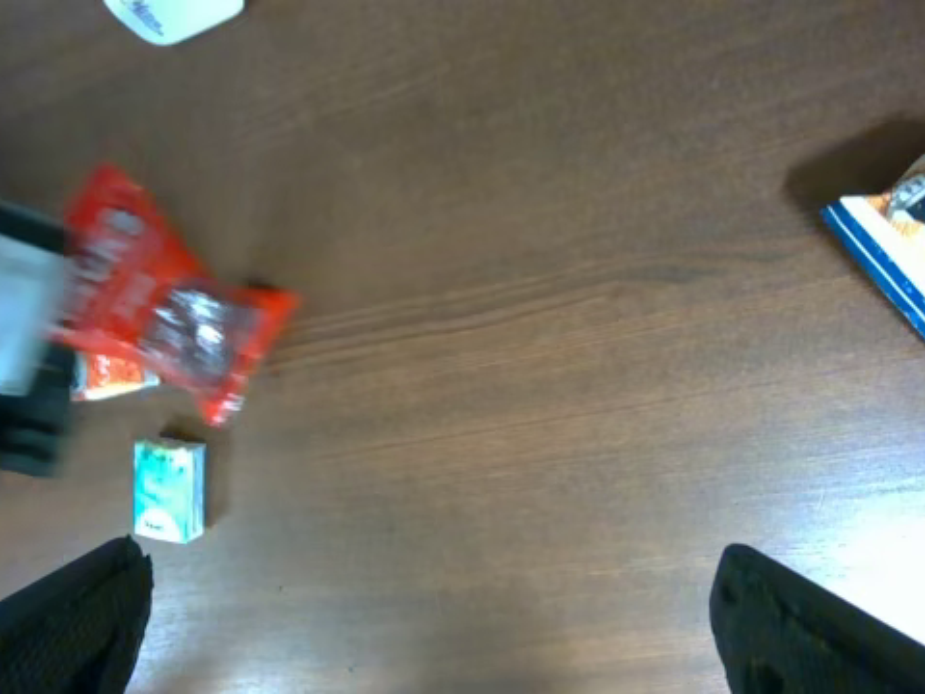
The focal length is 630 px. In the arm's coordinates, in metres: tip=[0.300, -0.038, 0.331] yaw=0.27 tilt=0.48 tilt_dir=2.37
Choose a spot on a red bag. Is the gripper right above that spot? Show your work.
Red bag: pixel (153, 317)
Where the gripper would land: (559, 390)
Error right in the picture: about -0.260 m
Error up in the picture: about 0.048 m
Picture right, in the arm's axes = (cos(yaw), sin(yaw)) = (cos(0.27), sin(0.27)) = (0.964, 0.267)
Picture up, in the arm's axes = (-sin(yaw), cos(yaw)) = (-0.267, 0.964)
Move = error right * picture right + error up * picture up = -0.260 * (0.964, 0.267) + 0.048 * (-0.267, 0.964) = (-0.263, -0.023) m
Target = tip + move = (0.300, -0.038) + (-0.263, -0.023) = (0.037, -0.061) m
Distance to move = sqrt((-0.263)^2 + (-0.023)^2) = 0.264 m
Lined up (within 0.02 m)? 0.264 >= 0.02, so no
